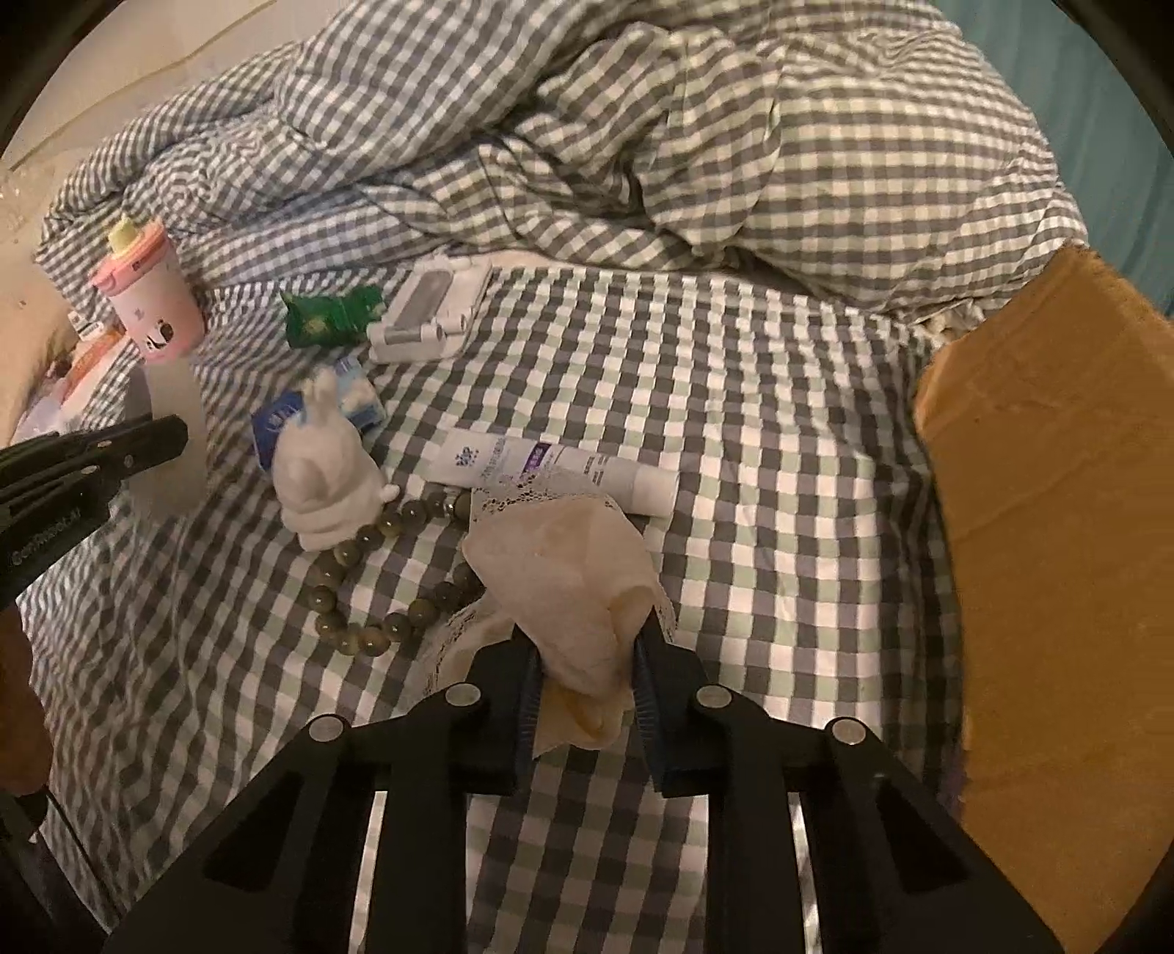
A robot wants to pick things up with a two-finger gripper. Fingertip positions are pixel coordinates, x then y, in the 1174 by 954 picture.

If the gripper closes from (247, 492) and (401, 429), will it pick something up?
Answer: Yes

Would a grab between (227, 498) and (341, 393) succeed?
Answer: No

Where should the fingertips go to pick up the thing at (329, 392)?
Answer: [[265, 526], [390, 409]]

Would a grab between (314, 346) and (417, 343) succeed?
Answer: No

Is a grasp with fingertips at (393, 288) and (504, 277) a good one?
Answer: Yes

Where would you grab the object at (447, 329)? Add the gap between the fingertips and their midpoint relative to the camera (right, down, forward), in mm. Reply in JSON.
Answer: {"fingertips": [[383, 305], [497, 295]], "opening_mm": 85, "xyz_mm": [-101, -130, 275]}

